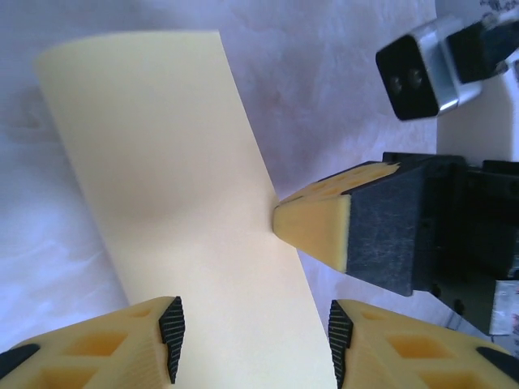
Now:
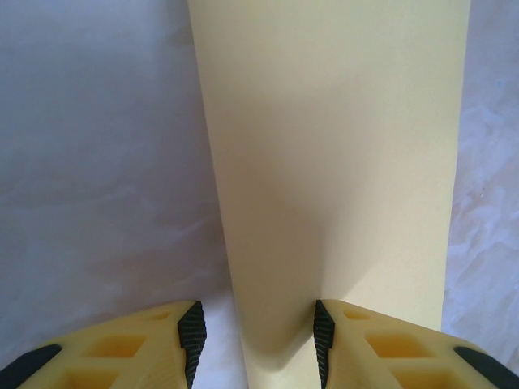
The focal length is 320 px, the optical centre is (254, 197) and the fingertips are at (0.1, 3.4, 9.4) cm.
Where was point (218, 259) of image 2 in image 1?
[110, 276]
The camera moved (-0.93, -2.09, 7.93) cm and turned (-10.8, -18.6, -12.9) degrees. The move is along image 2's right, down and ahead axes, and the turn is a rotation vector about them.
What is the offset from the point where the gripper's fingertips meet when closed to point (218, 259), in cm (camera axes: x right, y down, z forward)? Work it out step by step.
In image 1: (110, 276)
Lens distortion: small
Corrected for the turn = (110, 276) rotated by (10.8, 18.6, 12.9) degrees = (218, 191)
Parallax in y = 191 − 259 = -68 px
Pixels from centre = 191 − 197 = -6 px
Depth = (focal length × move down − pixels from centre × move ahead) / parallax = (320 × (-2.09) − (-6) × 7.93) / (-68) = (-668.8 − (-47.58)) / (-68) = -621.22 / (-68) = 9.1 cm
Right of the camera = (x − centre x) × depth / focal length = (218 − 254) × 9.1 / 320 = -1.0 cm
Down from the camera = (y − centre y) × depth / focal length = (259 − 197) × 9.1 / 320 = 1.8 cm
From the fingertips = (right, down, depth) − fingertips = (-1.0, 1.8, 9.1) − (0.1, 3.4, 9.4) = (-1.1, -1.6, -0.3) cm
Between the fingers? maybe
